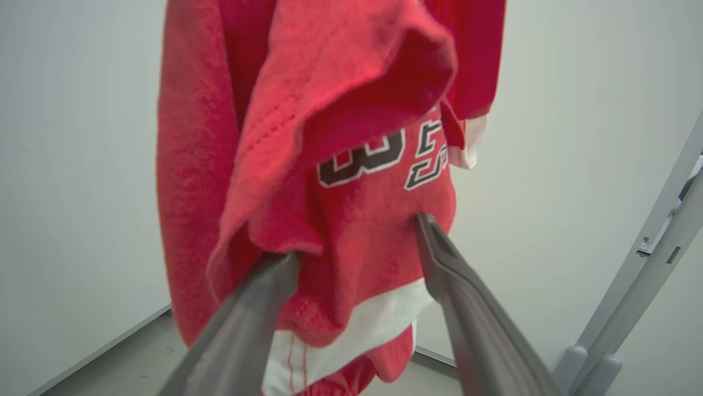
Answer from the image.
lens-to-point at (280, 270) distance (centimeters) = 8.2
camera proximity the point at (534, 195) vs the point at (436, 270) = point at (436, 270)
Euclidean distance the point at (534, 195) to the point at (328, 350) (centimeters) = 53.5
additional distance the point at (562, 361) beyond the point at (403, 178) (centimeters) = 45.2
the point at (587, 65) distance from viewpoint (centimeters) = 42.7
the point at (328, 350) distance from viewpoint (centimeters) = 12.4
